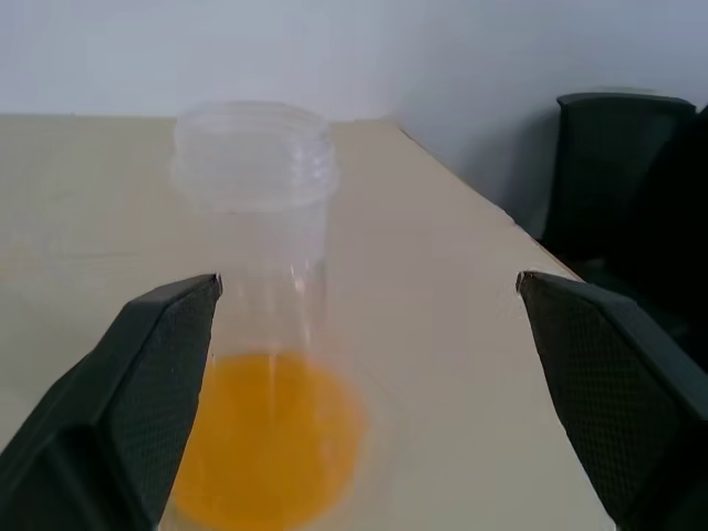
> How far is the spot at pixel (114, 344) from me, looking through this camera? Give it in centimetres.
Roughly 6.7 centimetres.
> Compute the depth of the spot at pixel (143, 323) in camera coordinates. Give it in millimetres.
Around 70 millimetres.
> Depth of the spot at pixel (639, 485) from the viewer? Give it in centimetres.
It's roughly 6.4 centimetres from the lens.
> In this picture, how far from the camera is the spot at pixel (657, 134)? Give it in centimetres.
About 80.4 centimetres.
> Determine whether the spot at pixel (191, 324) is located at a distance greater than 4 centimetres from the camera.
yes
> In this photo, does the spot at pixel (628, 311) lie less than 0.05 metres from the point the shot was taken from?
no
